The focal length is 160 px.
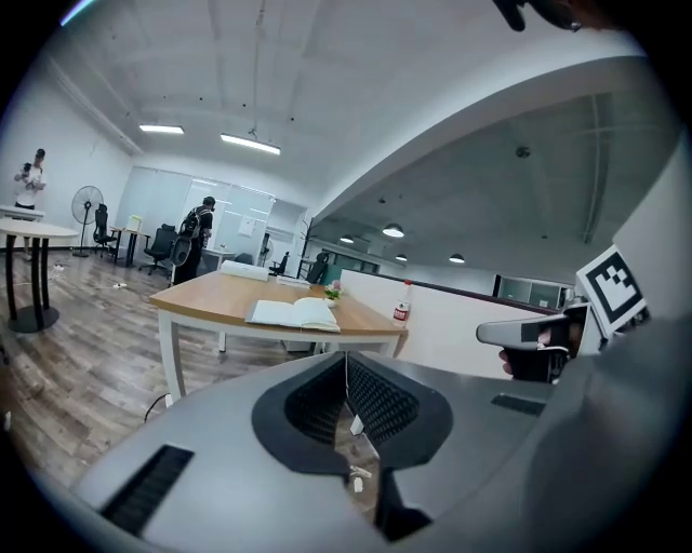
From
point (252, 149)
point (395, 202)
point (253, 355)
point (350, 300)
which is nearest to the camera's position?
point (350, 300)

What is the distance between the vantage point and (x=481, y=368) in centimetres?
39.2

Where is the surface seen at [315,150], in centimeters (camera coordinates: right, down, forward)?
(-65.3, -279.8, 321.8)

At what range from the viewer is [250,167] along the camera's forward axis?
124.41 inches

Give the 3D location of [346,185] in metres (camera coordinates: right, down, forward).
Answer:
(0.043, -1.321, 2.302)

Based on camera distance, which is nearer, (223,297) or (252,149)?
(223,297)

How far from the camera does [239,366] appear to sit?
42.68 inches

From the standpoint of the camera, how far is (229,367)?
1027 mm

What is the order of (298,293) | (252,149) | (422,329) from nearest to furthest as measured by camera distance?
(422,329) → (298,293) → (252,149)

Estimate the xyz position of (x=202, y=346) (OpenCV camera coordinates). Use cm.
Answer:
(-125.7, 66.2, 111.7)

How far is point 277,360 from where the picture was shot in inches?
53.18

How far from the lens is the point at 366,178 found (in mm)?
1873

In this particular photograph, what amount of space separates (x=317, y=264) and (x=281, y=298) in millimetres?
1634

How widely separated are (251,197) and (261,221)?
2.143ft

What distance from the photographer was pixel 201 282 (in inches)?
22.99

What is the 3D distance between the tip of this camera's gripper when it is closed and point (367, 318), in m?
0.683

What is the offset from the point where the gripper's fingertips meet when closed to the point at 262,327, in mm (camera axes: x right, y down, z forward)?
(-247, 110, 327)

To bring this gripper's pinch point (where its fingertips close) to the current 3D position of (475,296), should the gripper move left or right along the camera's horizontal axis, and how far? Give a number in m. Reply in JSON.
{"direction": "right", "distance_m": 0.453}

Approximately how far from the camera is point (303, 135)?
2.795 meters

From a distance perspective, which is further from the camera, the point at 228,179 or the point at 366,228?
the point at 366,228

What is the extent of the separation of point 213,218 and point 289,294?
3.695 meters

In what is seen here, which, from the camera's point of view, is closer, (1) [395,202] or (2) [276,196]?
(2) [276,196]

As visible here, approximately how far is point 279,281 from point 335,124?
10.128ft

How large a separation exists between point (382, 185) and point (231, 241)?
3.719m

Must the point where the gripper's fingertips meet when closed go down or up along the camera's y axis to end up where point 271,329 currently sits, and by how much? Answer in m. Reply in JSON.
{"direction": "down", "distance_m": 0.118}

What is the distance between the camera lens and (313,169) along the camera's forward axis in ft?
11.655

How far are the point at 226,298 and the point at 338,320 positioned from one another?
0.434 meters
